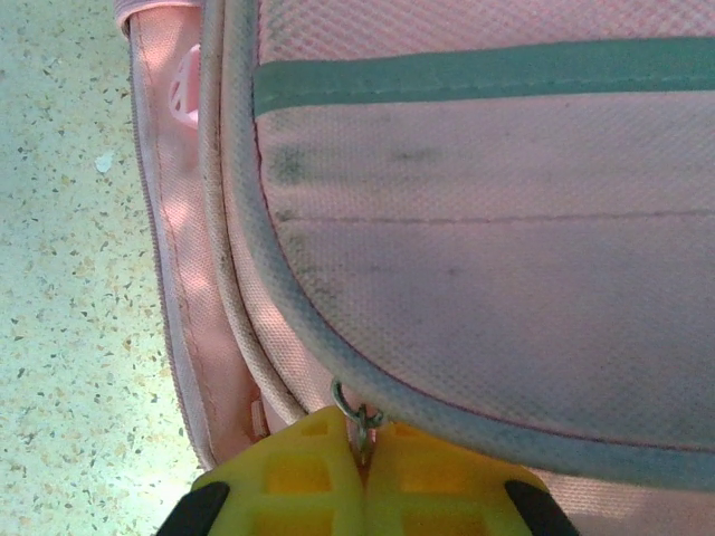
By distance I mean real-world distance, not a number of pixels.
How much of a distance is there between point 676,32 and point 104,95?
209 millimetres

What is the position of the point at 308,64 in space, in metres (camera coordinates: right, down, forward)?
(-0.008, -0.035, 0.073)

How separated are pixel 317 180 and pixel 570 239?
4.2 centimetres

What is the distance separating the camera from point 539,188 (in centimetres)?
7.1

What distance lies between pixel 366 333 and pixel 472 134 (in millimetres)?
37

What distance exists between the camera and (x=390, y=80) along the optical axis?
7.4 cm

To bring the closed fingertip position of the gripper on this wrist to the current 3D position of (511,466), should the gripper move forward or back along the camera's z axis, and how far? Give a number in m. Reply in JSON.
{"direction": "back", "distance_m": 0.027}

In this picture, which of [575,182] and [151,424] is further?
[151,424]

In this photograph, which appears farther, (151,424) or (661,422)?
(151,424)

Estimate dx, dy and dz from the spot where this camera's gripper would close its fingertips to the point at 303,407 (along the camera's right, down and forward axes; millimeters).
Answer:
(-14, -3, 9)

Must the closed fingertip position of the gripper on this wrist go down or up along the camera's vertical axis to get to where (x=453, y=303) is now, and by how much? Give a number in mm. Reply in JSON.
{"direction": "up", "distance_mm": 30}

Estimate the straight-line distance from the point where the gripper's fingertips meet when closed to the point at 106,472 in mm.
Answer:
138

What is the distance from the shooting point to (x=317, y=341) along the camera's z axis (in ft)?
0.218

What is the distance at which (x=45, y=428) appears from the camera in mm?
177

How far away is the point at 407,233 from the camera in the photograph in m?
0.071

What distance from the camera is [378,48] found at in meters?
0.074

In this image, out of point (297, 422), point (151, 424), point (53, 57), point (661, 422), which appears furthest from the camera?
point (53, 57)

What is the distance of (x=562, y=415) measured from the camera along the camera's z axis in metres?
0.063

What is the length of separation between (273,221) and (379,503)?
0.045 m

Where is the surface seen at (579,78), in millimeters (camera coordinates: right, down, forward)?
(36, -32, 72)

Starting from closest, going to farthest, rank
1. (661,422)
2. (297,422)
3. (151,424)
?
(661,422) → (297,422) → (151,424)

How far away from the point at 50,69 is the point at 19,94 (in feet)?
0.059

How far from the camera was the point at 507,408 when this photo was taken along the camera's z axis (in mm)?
63

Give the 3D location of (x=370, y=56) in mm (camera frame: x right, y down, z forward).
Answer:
(2, -37, 74)

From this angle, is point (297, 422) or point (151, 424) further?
point (151, 424)

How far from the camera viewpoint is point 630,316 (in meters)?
0.066
